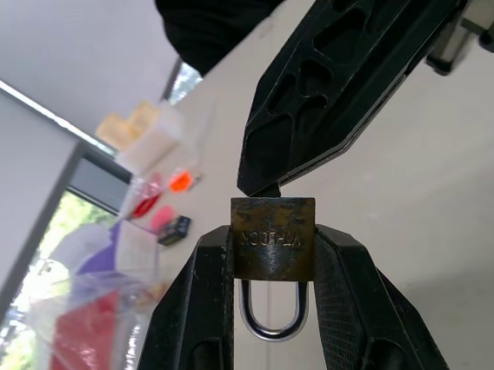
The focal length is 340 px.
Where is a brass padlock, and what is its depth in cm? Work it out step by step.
Pixel: (273, 239)
Edge pixels: (273, 198), (273, 280)
Size in the image = 280 - 198 = 82 px
Actual size ~ 2.2 cm
Depth = focal length * actual size / size in the image = 340 * 2.2 / 82 = 9.1 cm
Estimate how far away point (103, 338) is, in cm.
29.9
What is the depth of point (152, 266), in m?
0.395
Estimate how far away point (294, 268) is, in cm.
9.2
